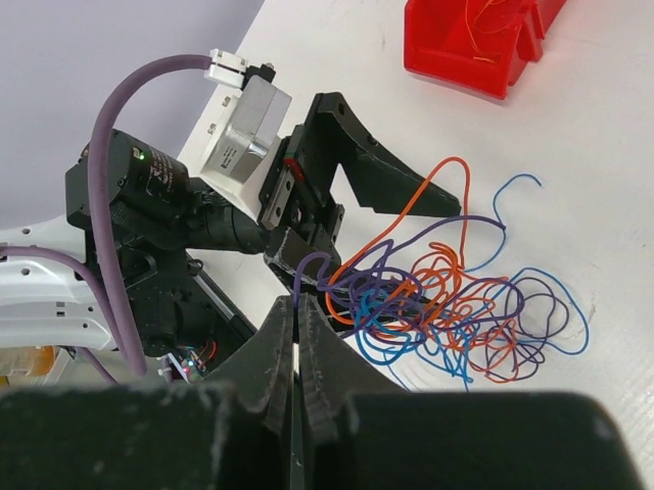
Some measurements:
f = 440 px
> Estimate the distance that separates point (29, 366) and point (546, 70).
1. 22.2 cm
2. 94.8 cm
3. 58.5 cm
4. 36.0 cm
2.
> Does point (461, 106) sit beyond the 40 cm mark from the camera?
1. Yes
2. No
1.
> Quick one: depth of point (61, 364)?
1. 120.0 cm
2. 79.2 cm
2.
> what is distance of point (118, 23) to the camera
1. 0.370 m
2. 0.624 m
2.
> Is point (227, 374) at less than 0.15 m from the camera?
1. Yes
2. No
1.
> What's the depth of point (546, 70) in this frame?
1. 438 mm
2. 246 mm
1.
